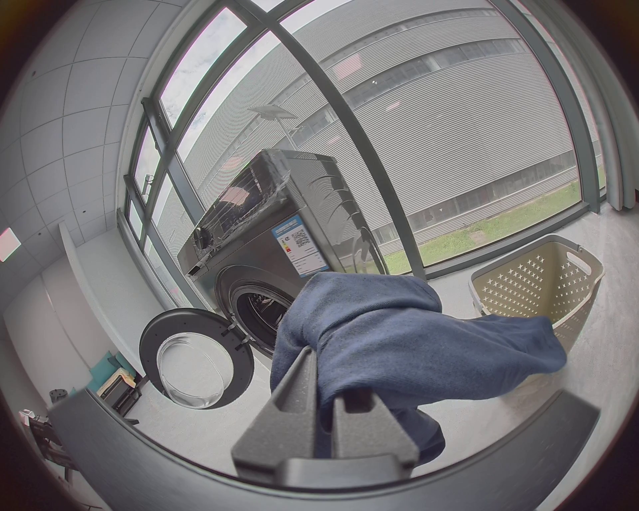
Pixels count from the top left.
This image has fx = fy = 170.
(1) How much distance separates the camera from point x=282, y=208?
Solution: 28.4 centimeters
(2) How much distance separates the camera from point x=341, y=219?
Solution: 41.5 centimeters
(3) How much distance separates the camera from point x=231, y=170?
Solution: 116.9 centimeters
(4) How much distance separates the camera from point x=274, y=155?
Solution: 26.4 centimeters
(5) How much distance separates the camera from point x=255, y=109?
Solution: 88.9 centimeters
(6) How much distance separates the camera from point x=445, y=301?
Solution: 75.5 centimeters
